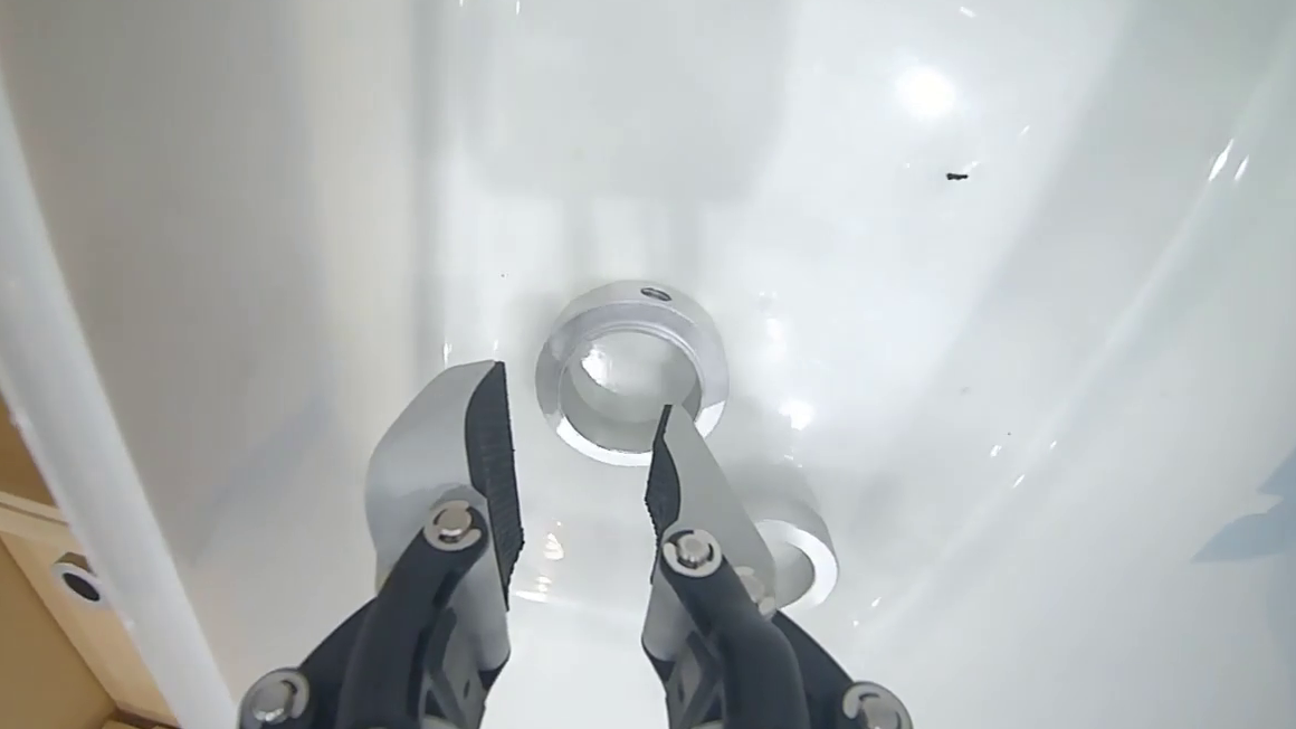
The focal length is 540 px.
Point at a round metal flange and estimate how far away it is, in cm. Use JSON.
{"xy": [574, 378], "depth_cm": 15.0}
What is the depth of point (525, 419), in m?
0.16
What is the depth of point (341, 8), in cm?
11.1
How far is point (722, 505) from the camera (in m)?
0.10
